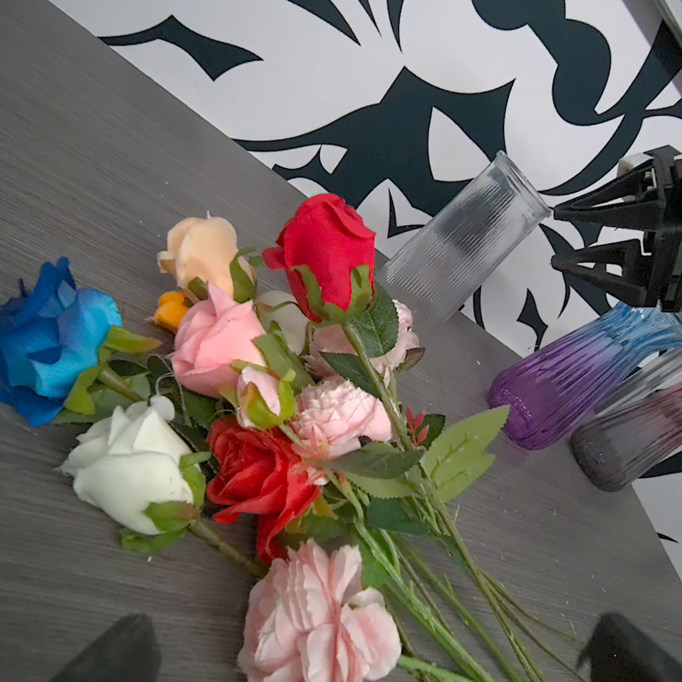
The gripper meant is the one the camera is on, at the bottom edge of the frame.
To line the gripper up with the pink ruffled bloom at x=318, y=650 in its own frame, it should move 0.8 in left and 3.9 in down.
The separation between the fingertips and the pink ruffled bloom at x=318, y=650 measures 4.8 in.
